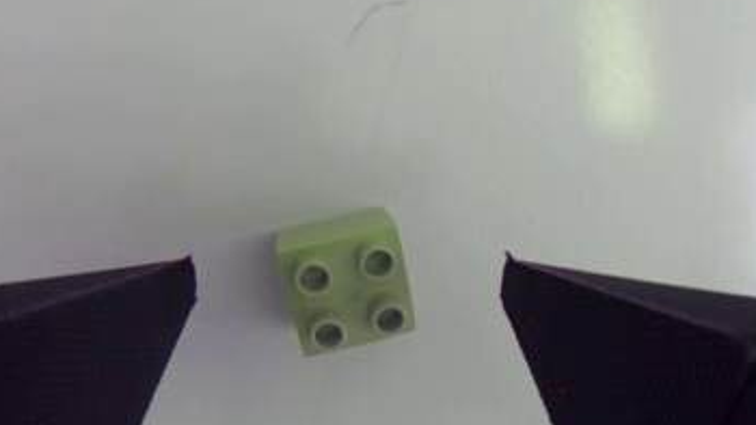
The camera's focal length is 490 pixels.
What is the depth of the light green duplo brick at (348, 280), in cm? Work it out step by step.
Real size ≈ 3.1 cm
Edges: (288, 295), (405, 266)
Size in the image = √((405 − 288)² + (295 − 266)²) = 121 px
Depth = focal length × real size ÷ size in the image = 490 × 3.1 ÷ 121 = 12.6 cm
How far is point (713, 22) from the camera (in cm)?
15.0
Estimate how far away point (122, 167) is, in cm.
12.9
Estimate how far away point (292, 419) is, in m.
0.143
